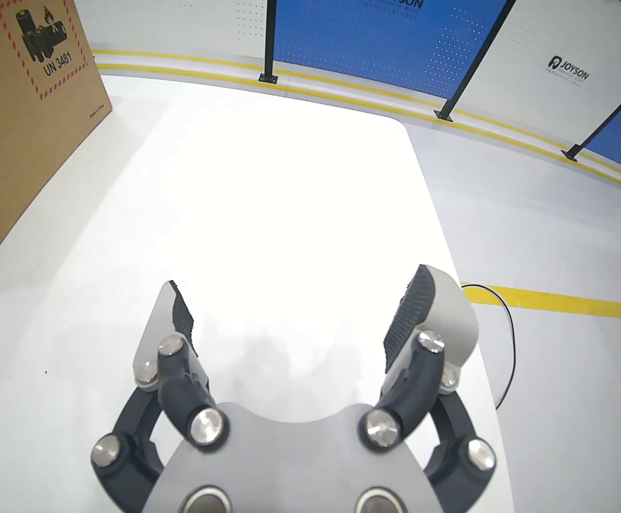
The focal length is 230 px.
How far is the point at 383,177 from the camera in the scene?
1.091ft

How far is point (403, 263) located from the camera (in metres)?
0.26

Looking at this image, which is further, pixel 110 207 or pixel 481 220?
pixel 481 220

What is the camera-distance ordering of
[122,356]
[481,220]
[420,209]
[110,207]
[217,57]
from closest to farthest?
[122,356], [110,207], [420,209], [481,220], [217,57]

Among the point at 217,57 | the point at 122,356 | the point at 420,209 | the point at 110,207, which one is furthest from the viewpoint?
the point at 217,57

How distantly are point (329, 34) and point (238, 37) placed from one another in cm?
65.7

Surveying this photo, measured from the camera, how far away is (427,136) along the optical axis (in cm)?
179.1

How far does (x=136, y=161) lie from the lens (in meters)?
0.27

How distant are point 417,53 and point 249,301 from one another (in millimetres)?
2230

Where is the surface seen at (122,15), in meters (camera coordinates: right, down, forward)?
(-1.347, -1.725, 1.473)

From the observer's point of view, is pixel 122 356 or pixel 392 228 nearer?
pixel 122 356

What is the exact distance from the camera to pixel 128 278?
0.20 m

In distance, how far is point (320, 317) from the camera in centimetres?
21.1

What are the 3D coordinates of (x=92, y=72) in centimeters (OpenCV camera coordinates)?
(-27.1, -22.9, 26.3)

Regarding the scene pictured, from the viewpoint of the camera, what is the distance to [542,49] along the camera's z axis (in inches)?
59.23

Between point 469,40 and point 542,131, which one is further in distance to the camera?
point 542,131

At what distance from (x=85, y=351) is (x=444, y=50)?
238.6 cm

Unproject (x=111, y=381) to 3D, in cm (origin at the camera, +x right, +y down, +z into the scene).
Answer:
(-14.3, 9.0, 16.2)

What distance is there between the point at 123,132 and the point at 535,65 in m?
2.65

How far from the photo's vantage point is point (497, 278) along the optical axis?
1.09 meters

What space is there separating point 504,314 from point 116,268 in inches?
48.75

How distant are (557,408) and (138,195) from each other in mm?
1270

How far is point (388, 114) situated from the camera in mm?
1839
